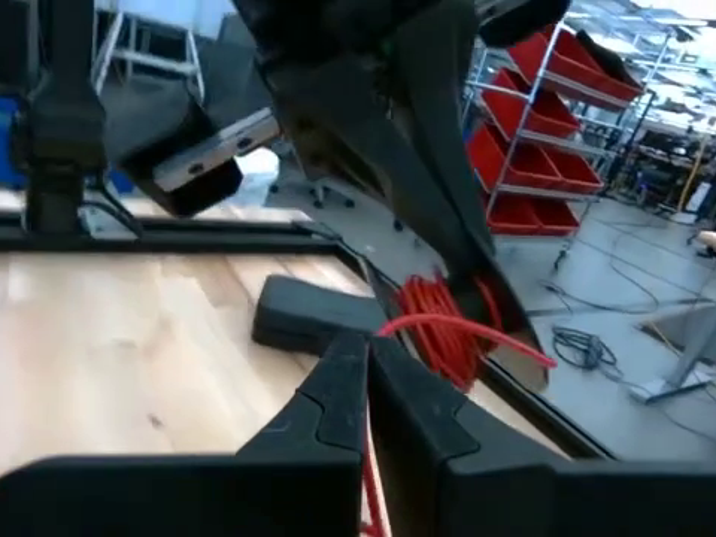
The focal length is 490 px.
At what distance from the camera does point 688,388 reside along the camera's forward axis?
98.65 inches

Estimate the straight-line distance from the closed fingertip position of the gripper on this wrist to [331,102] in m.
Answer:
0.08

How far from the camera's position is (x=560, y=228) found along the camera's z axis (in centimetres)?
351.8

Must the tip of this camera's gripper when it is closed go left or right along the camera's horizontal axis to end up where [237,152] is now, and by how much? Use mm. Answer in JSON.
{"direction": "left", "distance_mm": 47}

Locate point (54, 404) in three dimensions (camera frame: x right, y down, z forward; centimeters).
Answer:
(-20.7, 9.3, 31.2)

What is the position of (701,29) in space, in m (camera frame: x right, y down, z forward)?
(2.872, -2.009, 4.264)

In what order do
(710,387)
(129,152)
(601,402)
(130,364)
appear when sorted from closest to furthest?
(129,152)
(130,364)
(601,402)
(710,387)

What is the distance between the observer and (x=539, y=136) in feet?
9.83

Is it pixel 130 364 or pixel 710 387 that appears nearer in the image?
pixel 130 364

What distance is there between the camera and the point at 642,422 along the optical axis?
209.6cm

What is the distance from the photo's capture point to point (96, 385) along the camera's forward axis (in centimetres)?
34.0

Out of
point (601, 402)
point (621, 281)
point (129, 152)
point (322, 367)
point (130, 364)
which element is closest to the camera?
point (322, 367)

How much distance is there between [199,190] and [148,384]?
0.23m

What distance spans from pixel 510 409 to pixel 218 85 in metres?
2.97

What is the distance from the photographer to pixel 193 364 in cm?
39.4

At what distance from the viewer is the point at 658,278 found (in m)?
3.98

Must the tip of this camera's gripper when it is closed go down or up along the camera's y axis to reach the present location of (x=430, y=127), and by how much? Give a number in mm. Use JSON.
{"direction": "up", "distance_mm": 64}

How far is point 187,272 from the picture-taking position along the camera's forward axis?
53.6 centimetres

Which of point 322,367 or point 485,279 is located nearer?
point 322,367

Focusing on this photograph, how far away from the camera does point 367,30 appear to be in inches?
6.39

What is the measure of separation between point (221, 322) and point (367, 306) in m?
0.15

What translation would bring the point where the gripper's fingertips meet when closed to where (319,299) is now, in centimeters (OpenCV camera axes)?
(-4.1, 1.1, 37.1)

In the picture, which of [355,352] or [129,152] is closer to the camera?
[355,352]

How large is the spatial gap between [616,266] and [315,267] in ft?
13.16

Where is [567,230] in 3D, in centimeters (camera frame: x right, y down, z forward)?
(148.8, -27.1, 356.5)

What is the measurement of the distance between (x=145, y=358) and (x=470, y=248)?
32.1 centimetres

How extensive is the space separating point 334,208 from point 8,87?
7.210 feet
